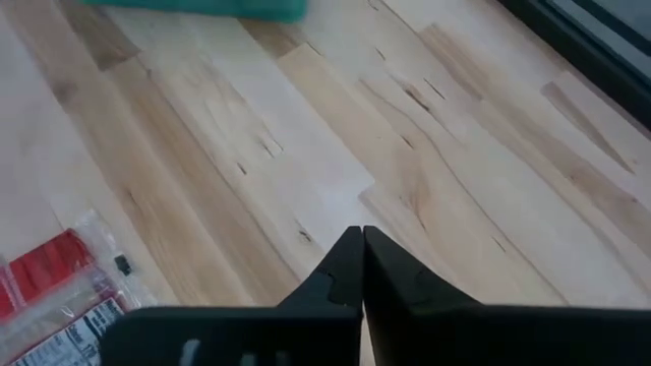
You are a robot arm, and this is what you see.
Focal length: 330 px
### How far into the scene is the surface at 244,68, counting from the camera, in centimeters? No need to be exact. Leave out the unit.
31

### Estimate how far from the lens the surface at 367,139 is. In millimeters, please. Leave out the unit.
287

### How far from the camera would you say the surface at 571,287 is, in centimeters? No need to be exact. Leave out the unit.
25

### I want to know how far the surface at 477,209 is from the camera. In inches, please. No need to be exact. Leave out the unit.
11

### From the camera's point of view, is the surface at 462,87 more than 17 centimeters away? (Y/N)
Y

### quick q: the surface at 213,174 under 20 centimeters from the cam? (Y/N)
N

